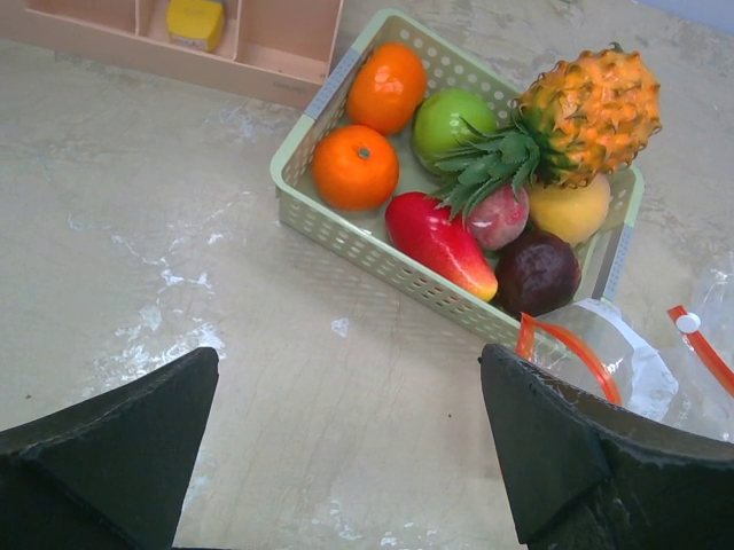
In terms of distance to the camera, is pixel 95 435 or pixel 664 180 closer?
pixel 95 435

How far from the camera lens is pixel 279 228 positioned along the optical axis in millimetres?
402

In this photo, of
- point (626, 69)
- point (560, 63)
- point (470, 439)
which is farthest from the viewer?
point (470, 439)

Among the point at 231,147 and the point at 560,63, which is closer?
the point at 560,63

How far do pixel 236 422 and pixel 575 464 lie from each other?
31.7 cm

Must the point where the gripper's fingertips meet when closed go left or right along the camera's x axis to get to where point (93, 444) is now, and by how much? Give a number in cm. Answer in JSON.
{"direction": "left", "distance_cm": 4.3}

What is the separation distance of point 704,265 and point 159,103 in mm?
618

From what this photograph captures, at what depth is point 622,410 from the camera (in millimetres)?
91

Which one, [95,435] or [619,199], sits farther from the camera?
[619,199]

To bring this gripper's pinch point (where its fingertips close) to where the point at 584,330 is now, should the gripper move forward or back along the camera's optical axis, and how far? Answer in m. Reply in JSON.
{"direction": "forward", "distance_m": 0.159}

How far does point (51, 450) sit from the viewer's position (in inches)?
2.75

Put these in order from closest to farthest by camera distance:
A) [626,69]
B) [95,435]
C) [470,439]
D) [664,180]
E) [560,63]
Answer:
[95,435] → [626,69] → [560,63] → [470,439] → [664,180]

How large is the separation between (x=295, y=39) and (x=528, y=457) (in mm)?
440

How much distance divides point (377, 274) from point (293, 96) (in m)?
0.188

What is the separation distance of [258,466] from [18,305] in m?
0.221

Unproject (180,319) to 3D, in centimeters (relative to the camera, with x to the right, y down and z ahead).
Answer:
(-15.6, 3.3, 36.1)

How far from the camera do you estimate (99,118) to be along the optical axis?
386 millimetres

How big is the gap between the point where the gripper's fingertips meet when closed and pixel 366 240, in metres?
0.196

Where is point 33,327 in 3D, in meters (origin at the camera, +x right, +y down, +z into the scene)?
(-0.257, 0.036, 0.334)

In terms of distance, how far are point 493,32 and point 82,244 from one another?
0.500 meters

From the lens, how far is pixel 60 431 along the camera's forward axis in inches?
3.09

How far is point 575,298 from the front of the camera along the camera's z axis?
40.4 cm

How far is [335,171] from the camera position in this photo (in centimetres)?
37.1

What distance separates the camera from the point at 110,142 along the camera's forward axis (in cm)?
38.3

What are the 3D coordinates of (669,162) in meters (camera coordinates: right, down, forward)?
(0.372, -0.147, 0.554)

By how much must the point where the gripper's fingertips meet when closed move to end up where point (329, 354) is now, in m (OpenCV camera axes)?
(-0.029, 0.040, 0.237)

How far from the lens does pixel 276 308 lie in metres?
0.383
